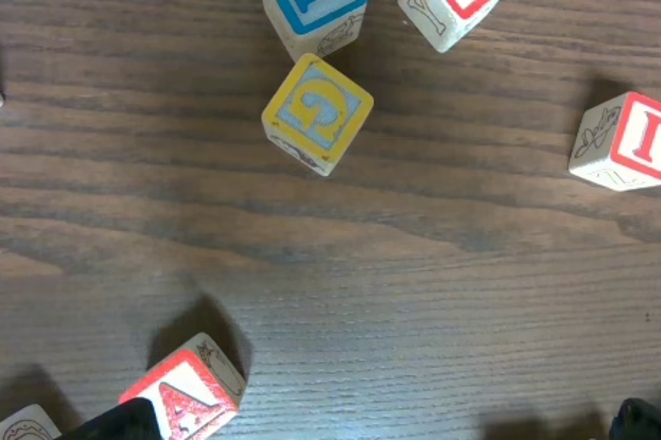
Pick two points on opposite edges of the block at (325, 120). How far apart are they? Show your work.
Actual size ~ 3.1 cm
Endpoints: (279, 88), (352, 139)
Apparent size = sqrt((352 - 279)**2 + (139 - 88)**2) = 89 px
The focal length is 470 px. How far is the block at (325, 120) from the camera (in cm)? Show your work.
Distance from the camera = focal length * actual size / apparent size = 470 * 3.1 / 89 = 16.4 cm
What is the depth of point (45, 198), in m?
0.18
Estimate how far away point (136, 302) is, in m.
0.19
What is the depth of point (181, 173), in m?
0.19
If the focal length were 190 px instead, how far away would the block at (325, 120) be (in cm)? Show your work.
Distance from the camera = focal length * actual size / apparent size = 190 * 3.1 / 89 = 6.6 cm
